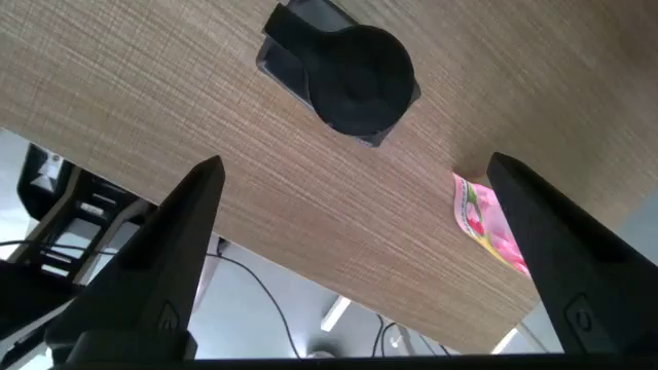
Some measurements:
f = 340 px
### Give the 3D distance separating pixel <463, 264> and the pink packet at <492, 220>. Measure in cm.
It comes to 8.5 cm.

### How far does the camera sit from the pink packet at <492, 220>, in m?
Approximately 0.220 m.

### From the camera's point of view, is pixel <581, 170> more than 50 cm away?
No

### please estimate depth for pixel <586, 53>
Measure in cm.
Estimated at 23.3 cm.

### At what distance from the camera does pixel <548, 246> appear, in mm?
I'd say 85 mm.

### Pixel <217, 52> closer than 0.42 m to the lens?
Yes

